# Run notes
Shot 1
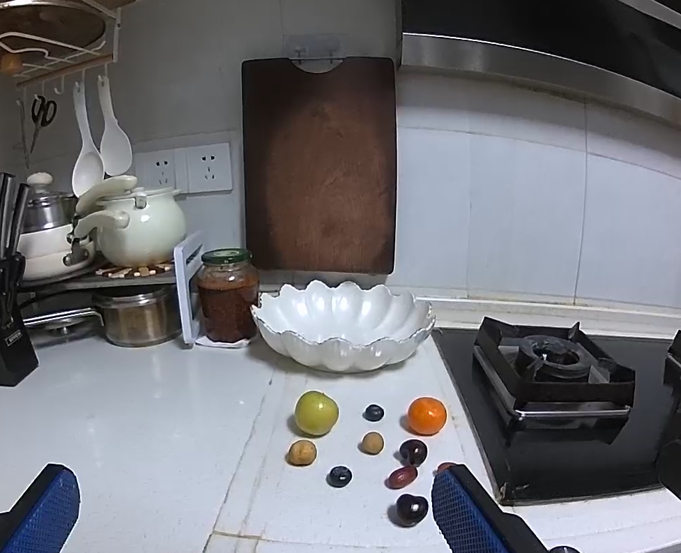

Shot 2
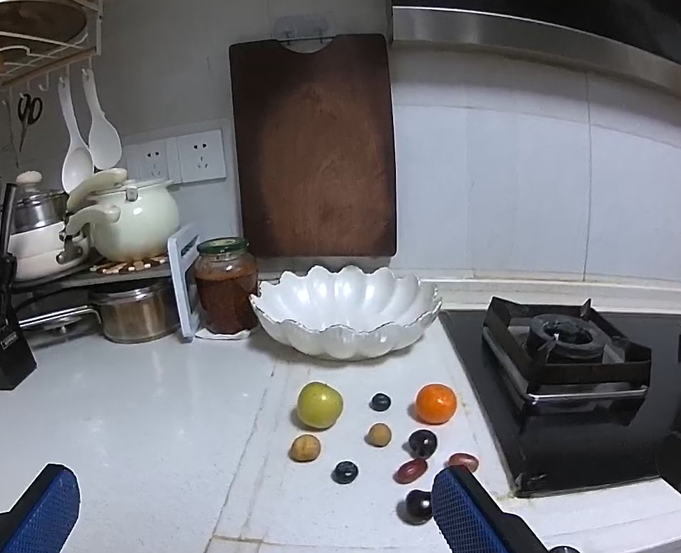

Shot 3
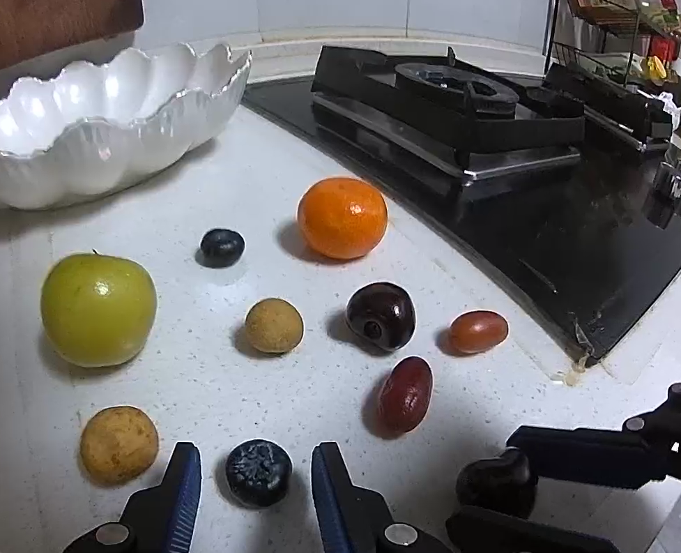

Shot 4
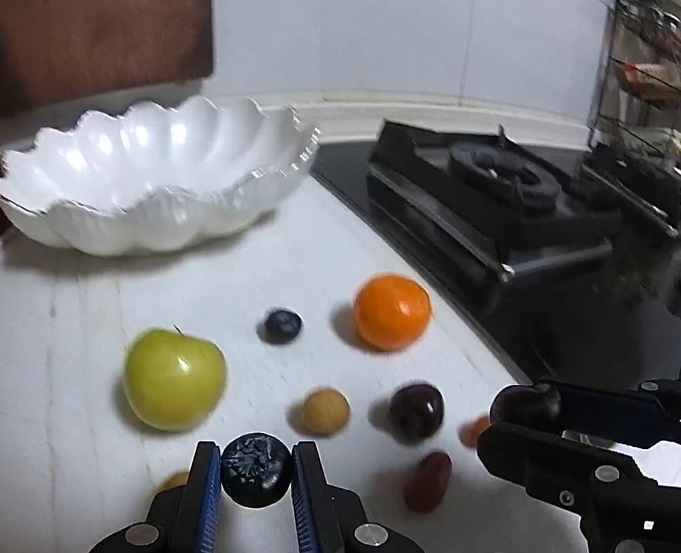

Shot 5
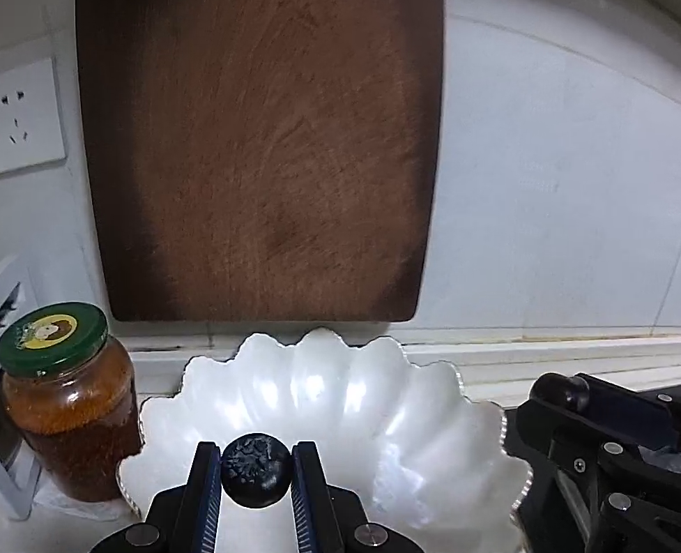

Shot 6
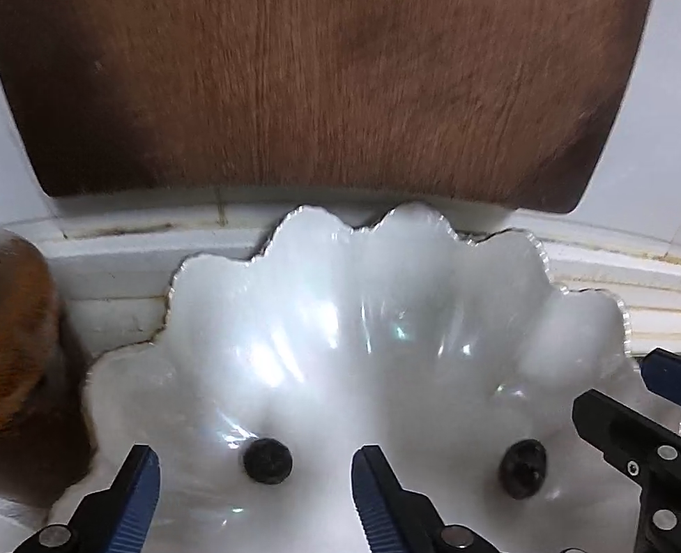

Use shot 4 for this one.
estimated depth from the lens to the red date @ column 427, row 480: 0.164 meters.
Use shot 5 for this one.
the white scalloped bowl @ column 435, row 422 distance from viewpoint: 0.350 meters.
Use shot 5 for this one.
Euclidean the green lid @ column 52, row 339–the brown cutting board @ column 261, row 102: 0.215 meters.
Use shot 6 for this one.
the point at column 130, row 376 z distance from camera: 0.149 meters.
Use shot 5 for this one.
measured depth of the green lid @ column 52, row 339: 0.226 meters.
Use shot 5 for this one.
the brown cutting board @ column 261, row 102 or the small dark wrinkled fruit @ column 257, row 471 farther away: The brown cutting board.
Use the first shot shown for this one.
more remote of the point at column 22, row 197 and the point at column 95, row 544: The point at column 22, row 197.
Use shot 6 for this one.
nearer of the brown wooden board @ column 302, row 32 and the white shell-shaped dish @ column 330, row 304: The brown wooden board.
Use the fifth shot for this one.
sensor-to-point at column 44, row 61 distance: 0.249 meters.
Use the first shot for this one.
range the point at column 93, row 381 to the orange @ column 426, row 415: 0.460 meters.
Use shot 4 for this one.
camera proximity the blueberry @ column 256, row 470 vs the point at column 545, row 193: The blueberry @ column 256, row 470.
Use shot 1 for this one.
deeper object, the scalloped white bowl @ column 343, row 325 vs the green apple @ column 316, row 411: The scalloped white bowl.
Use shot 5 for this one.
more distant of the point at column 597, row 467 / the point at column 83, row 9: The point at column 83, row 9.
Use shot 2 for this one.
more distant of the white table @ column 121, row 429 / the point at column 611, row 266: The point at column 611, row 266.
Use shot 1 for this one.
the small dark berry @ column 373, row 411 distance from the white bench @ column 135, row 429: 0.279 meters.
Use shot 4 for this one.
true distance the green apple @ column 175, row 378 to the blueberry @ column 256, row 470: 0.073 meters.
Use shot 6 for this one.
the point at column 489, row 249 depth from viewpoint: 0.227 meters.
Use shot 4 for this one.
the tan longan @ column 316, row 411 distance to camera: 0.184 meters.
